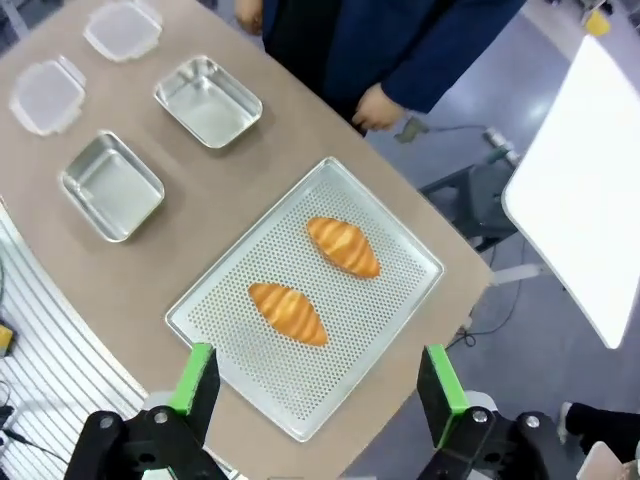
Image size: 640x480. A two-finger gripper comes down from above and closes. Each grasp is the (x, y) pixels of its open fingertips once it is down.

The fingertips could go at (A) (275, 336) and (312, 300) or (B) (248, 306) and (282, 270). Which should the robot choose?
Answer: A

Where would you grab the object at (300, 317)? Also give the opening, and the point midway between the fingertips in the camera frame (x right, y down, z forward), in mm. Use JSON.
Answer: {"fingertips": [[267, 331], [311, 296]], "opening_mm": 90, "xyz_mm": [-50, 107, 569]}

